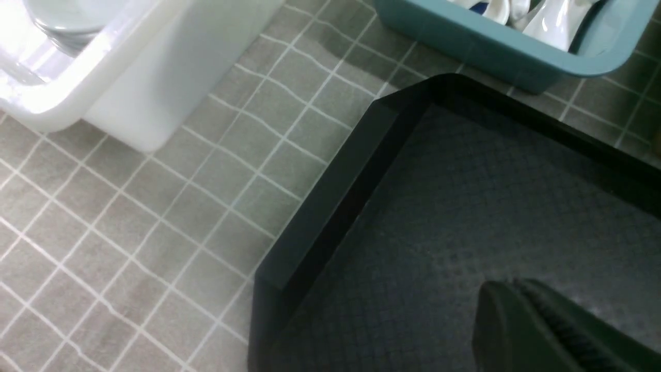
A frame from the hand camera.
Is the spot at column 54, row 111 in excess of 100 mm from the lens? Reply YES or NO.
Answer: YES
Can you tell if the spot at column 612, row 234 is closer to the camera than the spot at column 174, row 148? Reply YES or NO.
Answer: YES
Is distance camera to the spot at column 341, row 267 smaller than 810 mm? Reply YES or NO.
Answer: YES
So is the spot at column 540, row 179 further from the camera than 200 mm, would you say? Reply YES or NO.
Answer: YES
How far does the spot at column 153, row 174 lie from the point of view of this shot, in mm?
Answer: The camera sees the spot at column 153, row 174 at a depth of 416 mm.
